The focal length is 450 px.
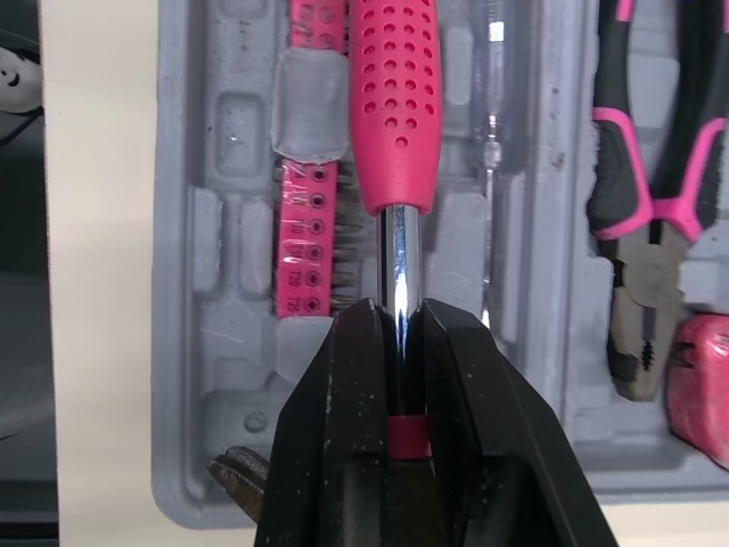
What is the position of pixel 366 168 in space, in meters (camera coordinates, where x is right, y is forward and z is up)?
(0.000, 0.100, 0.024)

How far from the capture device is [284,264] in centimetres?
13.3

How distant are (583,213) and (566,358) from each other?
49mm

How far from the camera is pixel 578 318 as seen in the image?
15.0 centimetres

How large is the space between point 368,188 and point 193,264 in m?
0.063

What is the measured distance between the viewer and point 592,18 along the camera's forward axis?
0.146 metres

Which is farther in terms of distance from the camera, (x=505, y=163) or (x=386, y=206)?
(x=505, y=163)

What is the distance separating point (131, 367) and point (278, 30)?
11.8cm

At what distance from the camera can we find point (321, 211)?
0.135m

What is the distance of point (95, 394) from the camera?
0.144 m

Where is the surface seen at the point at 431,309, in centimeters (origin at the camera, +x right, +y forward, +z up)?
(1.3, 8.8, -0.6)

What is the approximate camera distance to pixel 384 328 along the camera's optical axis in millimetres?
93

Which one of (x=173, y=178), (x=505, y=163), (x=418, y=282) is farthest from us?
(x=505, y=163)

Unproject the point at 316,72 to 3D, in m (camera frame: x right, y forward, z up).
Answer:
(-0.015, 0.130, 0.060)

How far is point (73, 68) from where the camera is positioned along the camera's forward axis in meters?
0.137

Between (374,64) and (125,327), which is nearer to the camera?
(374,64)

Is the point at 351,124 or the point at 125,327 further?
the point at 125,327

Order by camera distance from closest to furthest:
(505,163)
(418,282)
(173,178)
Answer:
(418,282) → (173,178) → (505,163)

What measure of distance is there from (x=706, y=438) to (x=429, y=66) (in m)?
0.163

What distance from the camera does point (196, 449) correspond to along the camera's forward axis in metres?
0.135

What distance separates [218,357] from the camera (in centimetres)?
13.9

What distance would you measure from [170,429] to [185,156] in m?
0.079

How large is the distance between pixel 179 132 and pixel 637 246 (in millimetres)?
153
